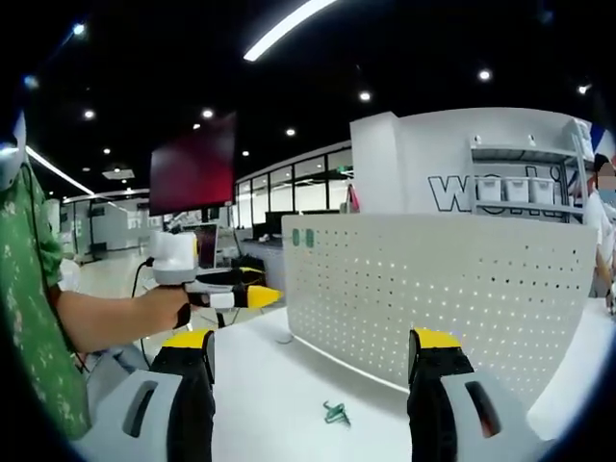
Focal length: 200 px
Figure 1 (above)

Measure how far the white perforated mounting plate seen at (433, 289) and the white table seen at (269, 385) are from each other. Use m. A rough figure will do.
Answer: 0.40 m
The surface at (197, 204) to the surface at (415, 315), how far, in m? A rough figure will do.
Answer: 0.77 m
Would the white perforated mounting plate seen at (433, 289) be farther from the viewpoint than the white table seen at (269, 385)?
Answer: no
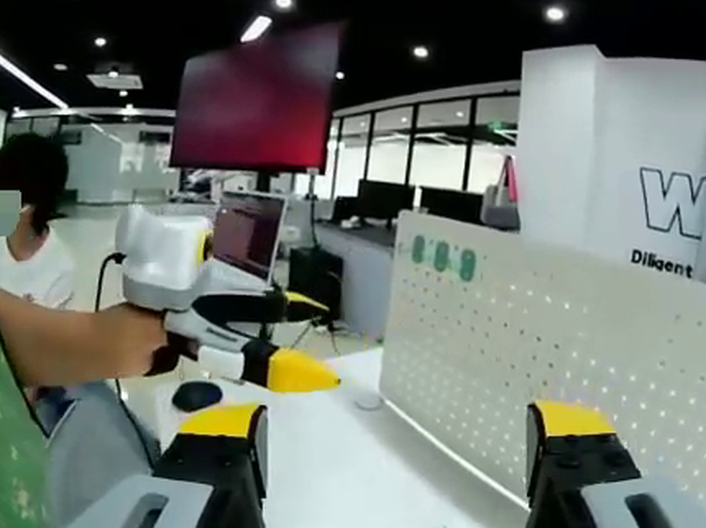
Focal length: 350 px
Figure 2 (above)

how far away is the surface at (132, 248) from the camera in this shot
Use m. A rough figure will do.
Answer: 0.22 m
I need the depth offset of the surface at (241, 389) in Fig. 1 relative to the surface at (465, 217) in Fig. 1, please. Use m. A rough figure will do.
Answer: 0.11 m
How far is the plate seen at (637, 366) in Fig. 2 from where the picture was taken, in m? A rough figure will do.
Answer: 0.25 m
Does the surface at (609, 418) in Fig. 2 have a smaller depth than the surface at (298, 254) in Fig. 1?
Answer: yes
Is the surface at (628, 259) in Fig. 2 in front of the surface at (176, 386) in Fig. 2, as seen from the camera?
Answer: no
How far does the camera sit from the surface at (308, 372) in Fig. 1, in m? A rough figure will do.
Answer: 0.42 m
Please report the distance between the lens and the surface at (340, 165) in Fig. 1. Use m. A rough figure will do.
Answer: 3.86 m
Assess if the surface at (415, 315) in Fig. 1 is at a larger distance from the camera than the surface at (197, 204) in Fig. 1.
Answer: no
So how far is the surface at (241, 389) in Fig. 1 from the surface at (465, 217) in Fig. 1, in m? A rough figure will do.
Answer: 0.54 m
